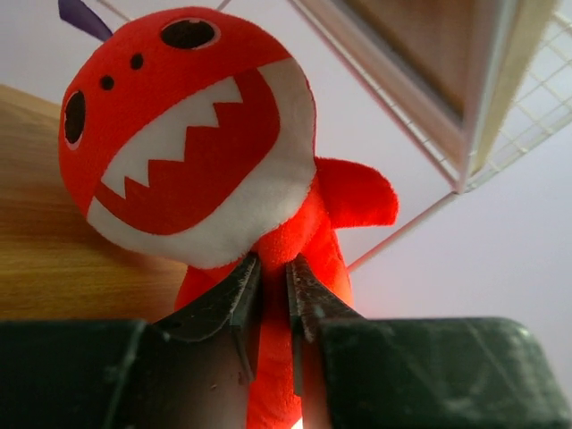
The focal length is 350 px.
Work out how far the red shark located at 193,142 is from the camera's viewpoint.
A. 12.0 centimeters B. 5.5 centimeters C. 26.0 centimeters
A.
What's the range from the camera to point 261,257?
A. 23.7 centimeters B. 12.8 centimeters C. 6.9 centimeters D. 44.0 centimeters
B.
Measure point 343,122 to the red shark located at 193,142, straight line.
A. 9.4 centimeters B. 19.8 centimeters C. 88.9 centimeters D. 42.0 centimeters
D.
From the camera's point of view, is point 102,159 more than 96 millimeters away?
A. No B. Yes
B.
